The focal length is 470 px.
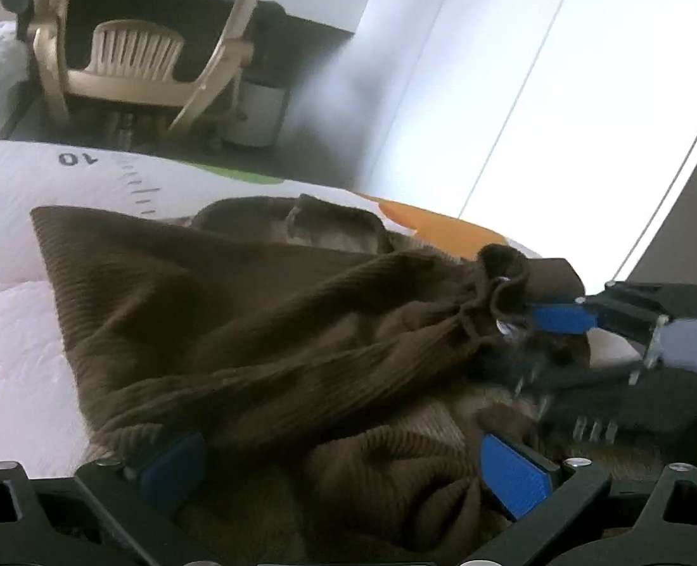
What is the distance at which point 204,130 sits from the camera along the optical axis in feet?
3.20

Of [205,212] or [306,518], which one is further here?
[205,212]

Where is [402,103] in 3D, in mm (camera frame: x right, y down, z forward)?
(138, -465, 1158)

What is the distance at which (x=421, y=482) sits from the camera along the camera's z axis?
0.16m

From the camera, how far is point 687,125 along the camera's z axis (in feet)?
1.78

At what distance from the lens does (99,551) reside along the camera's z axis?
57mm

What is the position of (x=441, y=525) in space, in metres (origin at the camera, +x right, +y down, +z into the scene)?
(0.034, 0.087, 0.154)

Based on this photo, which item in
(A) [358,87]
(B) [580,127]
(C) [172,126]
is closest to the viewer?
(B) [580,127]

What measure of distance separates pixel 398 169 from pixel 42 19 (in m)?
0.91

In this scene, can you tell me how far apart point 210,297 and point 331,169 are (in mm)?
1309

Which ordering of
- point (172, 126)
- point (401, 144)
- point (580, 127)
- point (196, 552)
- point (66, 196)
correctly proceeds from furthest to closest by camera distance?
point (401, 144) → point (172, 126) → point (580, 127) → point (66, 196) → point (196, 552)

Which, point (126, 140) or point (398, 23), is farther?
point (398, 23)

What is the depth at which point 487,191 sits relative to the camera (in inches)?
35.96

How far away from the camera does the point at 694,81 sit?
0.52 meters

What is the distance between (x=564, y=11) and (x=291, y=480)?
91.0 cm

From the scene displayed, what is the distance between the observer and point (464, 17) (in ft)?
3.11

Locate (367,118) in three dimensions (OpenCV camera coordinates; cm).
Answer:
(5.5, -47.2, 129.8)

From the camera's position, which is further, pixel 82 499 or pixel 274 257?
pixel 274 257

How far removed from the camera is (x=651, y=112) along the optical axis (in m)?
0.59

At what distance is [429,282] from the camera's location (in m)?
0.27

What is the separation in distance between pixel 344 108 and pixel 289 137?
41.1 centimetres

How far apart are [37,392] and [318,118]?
1.51 m

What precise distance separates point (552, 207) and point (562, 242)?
0.07 meters
